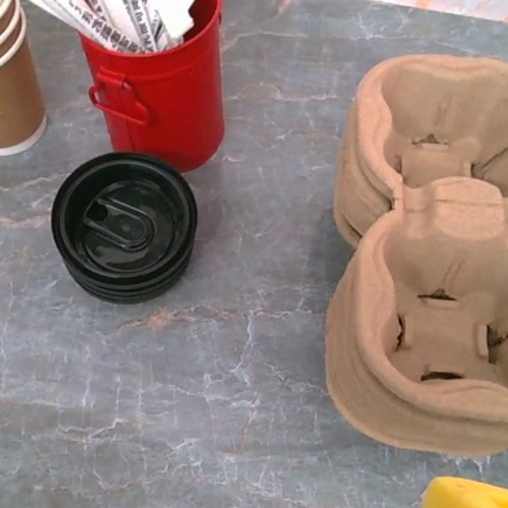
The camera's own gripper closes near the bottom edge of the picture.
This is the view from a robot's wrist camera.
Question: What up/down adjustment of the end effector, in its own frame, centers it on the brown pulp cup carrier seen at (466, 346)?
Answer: down 6.6 centimeters

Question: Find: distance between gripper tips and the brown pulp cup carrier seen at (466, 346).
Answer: 22.8 centimeters

